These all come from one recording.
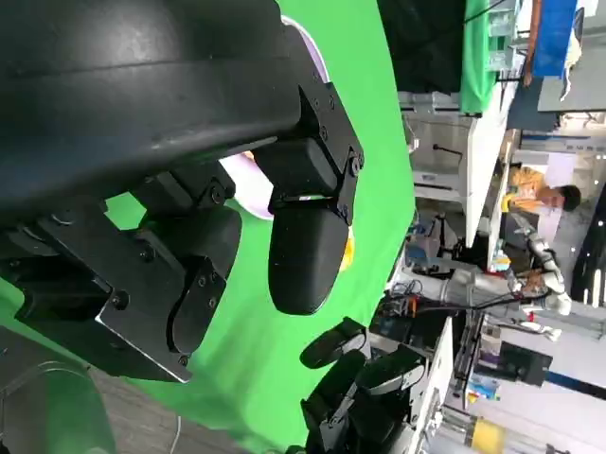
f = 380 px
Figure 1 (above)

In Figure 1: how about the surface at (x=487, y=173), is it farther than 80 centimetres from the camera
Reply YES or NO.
YES

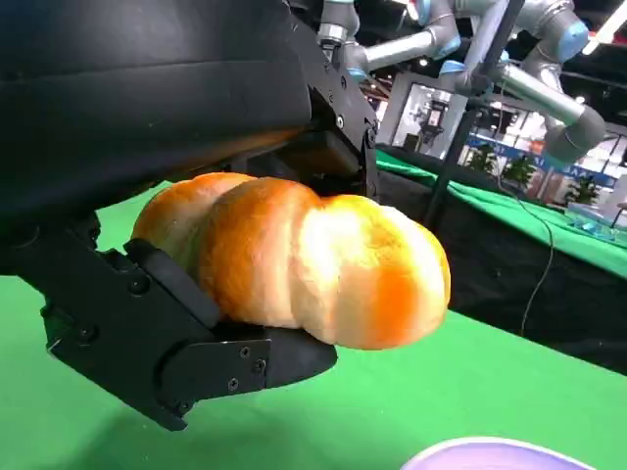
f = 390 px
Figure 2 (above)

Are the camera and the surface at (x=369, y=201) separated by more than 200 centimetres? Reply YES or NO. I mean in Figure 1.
NO

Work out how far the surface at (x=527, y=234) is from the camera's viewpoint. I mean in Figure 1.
Approximately 241.3 centimetres

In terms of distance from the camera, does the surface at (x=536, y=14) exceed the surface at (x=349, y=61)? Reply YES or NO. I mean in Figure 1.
YES

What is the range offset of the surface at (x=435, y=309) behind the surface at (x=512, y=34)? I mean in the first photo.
Approximately 173.3 centimetres

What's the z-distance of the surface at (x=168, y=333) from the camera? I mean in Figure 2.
Approximately 8.3 centimetres

